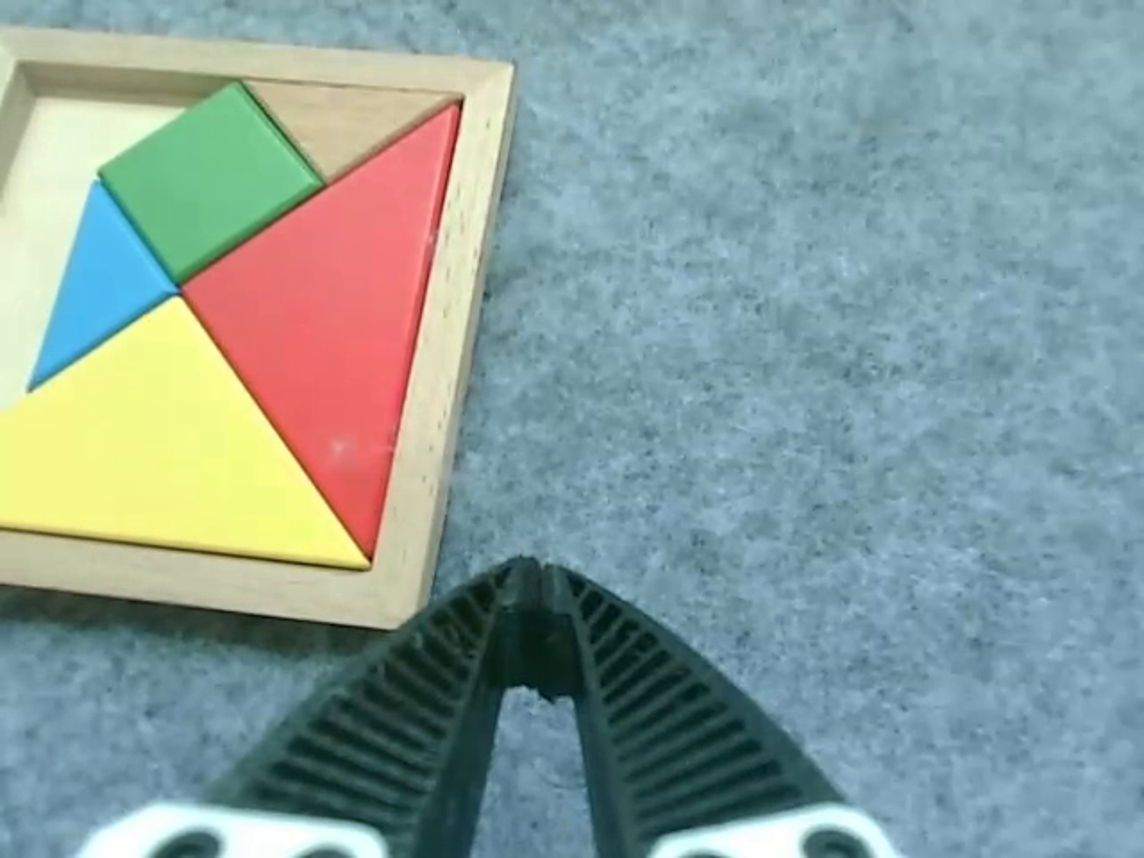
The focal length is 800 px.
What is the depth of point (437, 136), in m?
0.167
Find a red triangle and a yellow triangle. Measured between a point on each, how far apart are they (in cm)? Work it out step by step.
Red triangle: pixel (311, 304), depth ≈ 15.6 cm
Yellow triangle: pixel (145, 445), depth ≈ 14.9 cm
Difference in the image plane ≈ 3.9 cm
Depth difference = 15.6 − 14.9 = 0.7 cm
Distance = √(difference in the image plane² + depth difference²) = √(3.9² + 0.7²) = 4.0 cm
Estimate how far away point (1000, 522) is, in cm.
14.9
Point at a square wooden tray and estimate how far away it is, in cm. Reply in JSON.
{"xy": [81, 93], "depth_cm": 17.9}
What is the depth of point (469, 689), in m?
0.095
